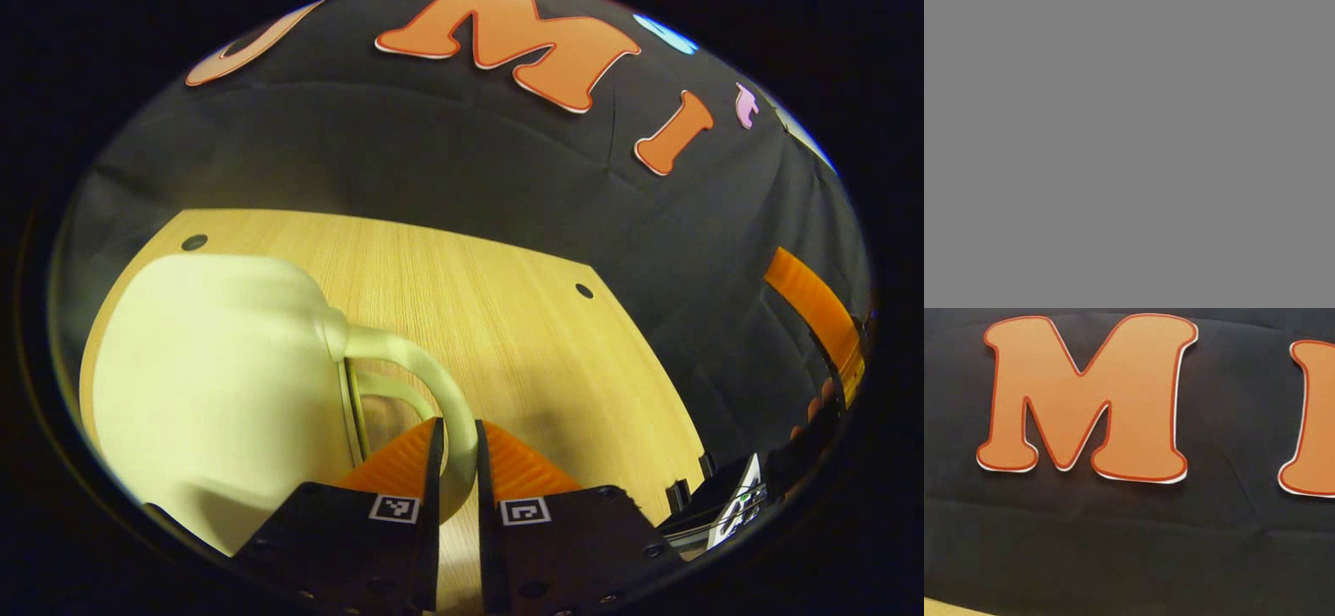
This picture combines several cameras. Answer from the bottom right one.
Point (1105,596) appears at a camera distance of 54.2 centimetres.
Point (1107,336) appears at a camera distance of 48.0 centimetres.
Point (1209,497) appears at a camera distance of 49.2 centimetres.
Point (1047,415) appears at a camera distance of 49.5 centimetres.
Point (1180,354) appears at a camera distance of 47.0 centimetres.
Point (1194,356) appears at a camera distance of 47.1 centimetres.
